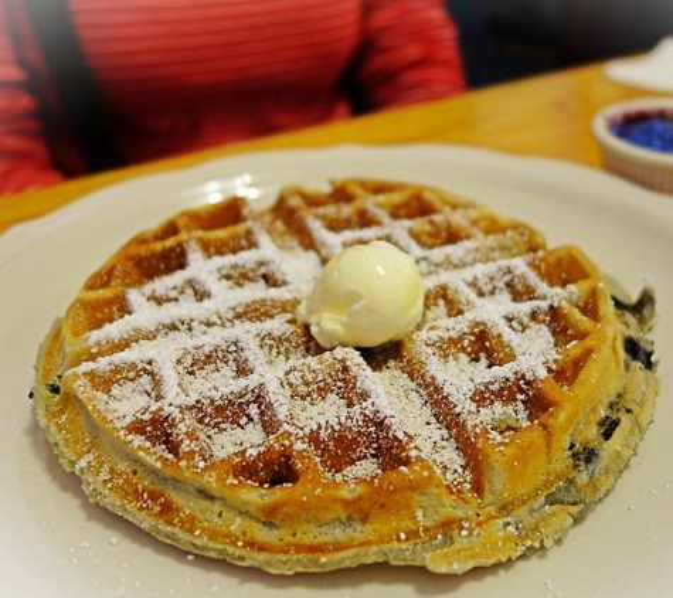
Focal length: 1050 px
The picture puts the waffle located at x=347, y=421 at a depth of 0.30 m.
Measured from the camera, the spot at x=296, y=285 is 0.35 m away.
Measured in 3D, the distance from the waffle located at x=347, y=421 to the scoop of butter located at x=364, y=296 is 0.04 m.
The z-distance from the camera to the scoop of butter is 0.32 m.
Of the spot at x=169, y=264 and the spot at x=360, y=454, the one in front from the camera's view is the spot at x=360, y=454.
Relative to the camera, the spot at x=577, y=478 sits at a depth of 0.30 m.
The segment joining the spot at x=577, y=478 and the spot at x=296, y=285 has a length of 0.11 m.
